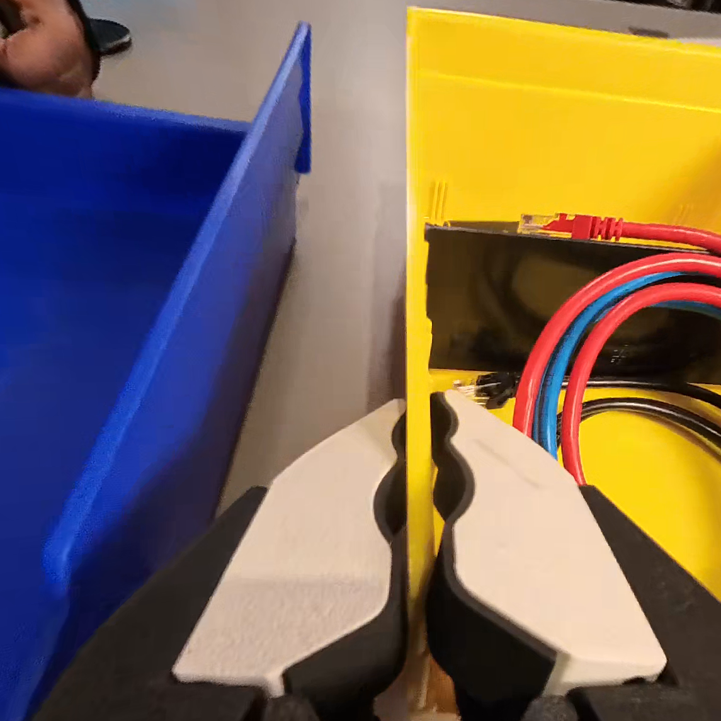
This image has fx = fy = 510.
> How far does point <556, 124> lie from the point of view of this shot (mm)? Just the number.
289
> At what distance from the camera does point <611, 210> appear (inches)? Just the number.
12.3
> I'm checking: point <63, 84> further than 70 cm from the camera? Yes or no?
No.
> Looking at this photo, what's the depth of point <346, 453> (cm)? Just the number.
10.4
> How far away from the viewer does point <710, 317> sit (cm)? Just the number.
19.9
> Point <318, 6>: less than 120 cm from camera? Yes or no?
Yes.
